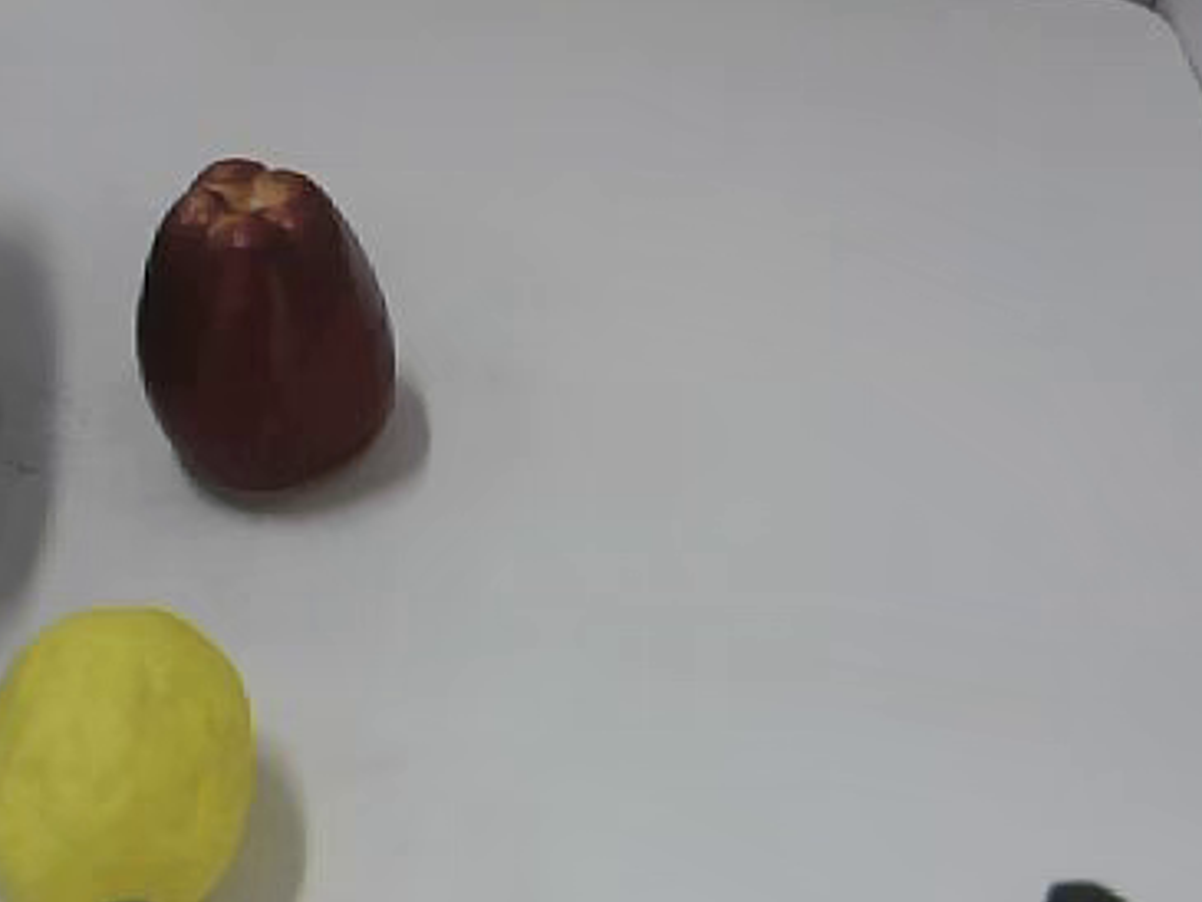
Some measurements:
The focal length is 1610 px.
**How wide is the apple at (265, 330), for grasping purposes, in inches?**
2.6in, roughly.

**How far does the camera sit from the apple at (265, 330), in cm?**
41.9cm.

